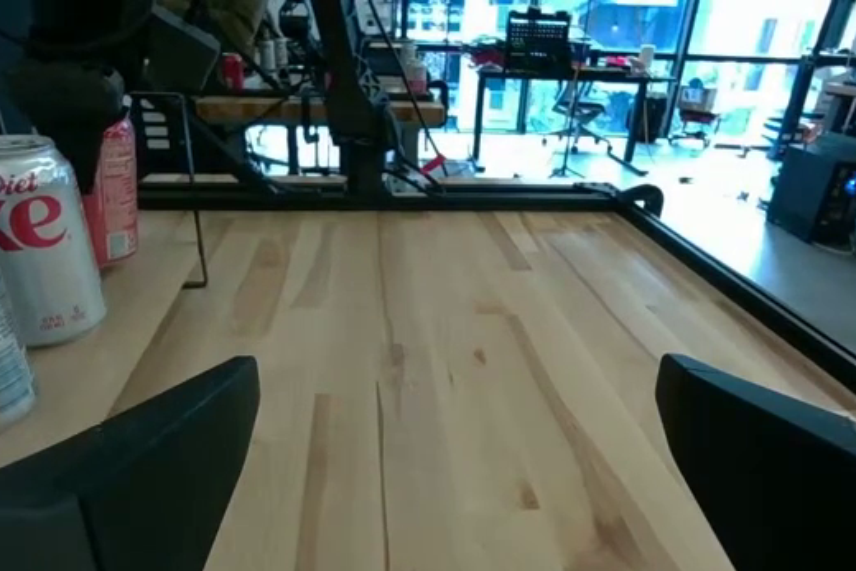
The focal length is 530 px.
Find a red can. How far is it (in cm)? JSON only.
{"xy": [111, 204], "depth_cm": 39.9}
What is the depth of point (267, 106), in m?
1.805
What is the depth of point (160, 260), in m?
0.469
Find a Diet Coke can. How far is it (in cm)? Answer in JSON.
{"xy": [27, 190], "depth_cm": 29.1}
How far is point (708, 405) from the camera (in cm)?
8.9
